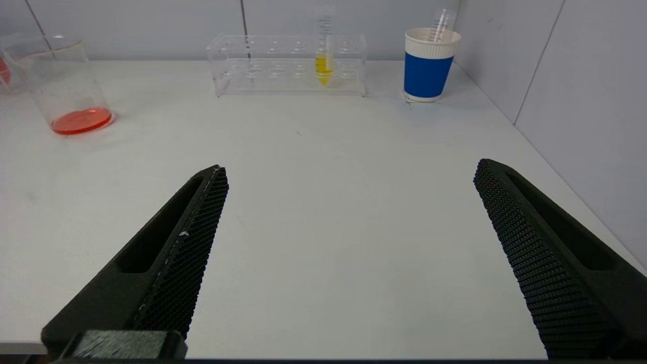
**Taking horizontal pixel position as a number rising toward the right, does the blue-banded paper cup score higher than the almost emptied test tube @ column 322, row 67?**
yes

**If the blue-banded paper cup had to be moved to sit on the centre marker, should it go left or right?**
left

